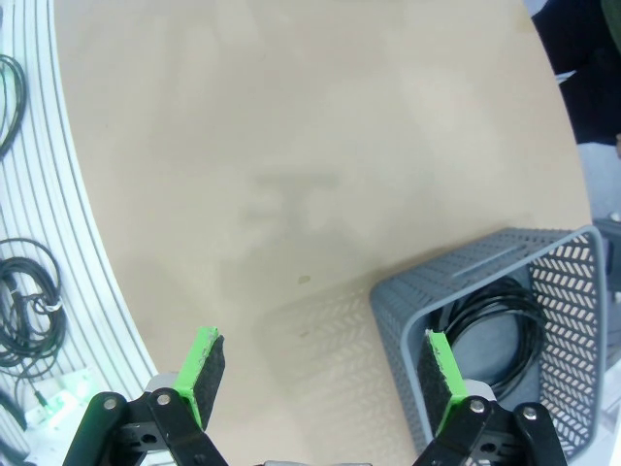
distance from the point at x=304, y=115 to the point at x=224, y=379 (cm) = 28.7
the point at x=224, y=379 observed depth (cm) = 35.3
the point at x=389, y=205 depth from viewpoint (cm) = 35.2
